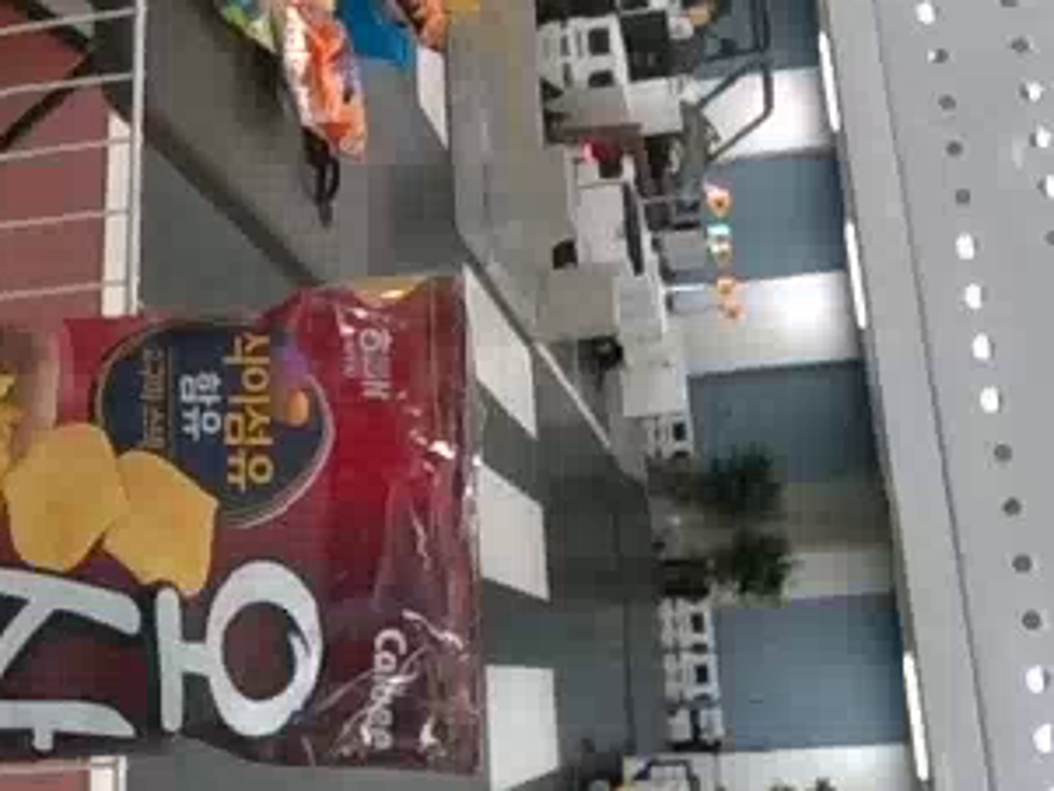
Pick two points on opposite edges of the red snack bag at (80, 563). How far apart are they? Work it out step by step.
Physical size ≈ 12.3 cm
Endpoints: (80, 320), (80, 750)
Size in pixels = 750 - 320 = 430 px
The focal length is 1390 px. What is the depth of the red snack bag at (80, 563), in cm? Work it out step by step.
Depth = focal length * physical size / size in pixels = 1390 * 12.3 / 430 = 39.8 cm
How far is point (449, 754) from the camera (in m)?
0.42
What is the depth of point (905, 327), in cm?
41.8
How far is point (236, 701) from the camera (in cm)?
39.0
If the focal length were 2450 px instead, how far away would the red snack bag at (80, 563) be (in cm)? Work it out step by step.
Depth = focal length * physical size / size in pixels = 2450 * 12.3 / 430 = 70.1 cm
